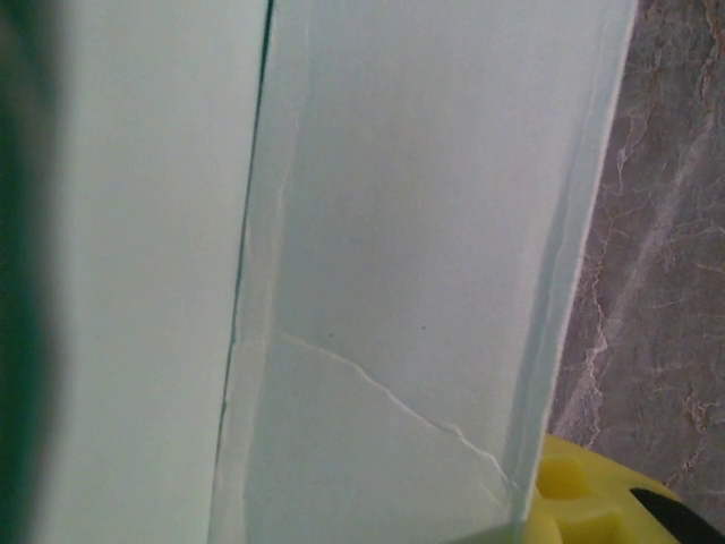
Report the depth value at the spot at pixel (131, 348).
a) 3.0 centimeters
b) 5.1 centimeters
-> b
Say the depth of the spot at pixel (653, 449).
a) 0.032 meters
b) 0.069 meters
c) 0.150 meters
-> c
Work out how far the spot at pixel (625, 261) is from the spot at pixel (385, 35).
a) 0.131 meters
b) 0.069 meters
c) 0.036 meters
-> a
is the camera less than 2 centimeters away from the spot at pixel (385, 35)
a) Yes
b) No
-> b
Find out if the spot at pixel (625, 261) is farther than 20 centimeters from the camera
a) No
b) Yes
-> a
